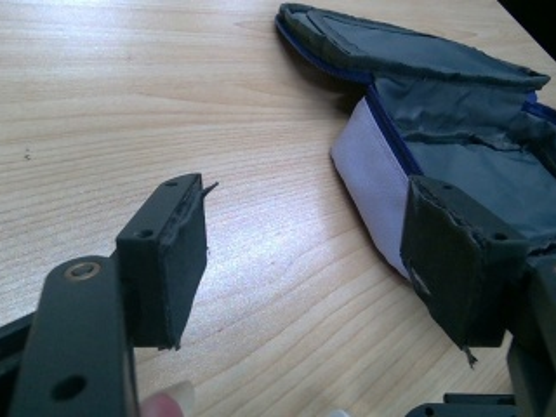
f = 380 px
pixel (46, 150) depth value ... 0.156 metres.
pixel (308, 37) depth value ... 0.235 metres.
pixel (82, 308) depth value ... 0.063 metres.
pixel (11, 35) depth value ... 0.178 metres.
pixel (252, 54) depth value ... 0.243 metres.
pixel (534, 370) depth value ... 0.069 metres.
